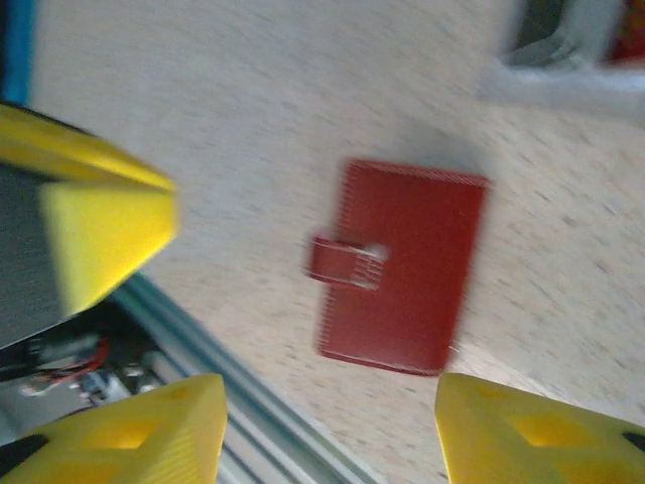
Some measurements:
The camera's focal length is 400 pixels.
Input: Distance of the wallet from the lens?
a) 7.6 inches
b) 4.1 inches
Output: a
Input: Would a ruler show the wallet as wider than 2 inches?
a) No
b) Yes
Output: b
